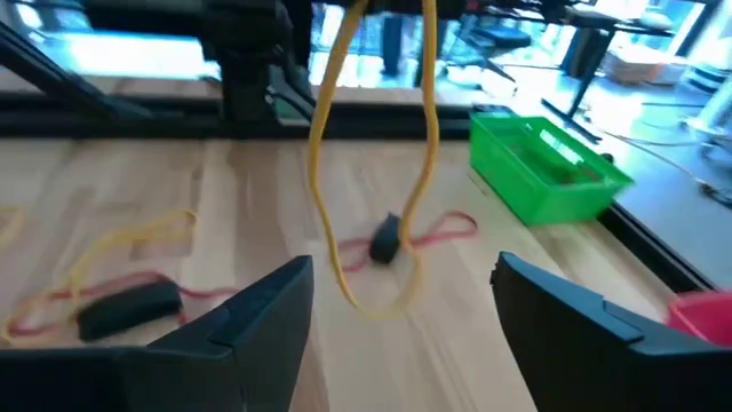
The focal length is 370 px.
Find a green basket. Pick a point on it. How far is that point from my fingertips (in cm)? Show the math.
Where the fingertips would meet: at (409, 270), depth ≈ 10.9 cm
Green basket: at (550, 160), depth ≈ 45.3 cm
Ahead = object depth - fingertip depth = 45.3 - 10.9 = 34.4 cm
Right of the fingertips ≈ 20.7 cm
Down from the fingertips ≈ -7.5 cm
Total distance = √(ahead² + right² + down²) = √(34.4² + 20.7² + (-7.5)²) = 40.8 cm
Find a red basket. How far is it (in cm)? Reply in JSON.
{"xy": [700, 313], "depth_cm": 24.4}
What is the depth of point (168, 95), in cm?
44.8
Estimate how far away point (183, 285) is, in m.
0.26
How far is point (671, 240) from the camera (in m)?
1.87
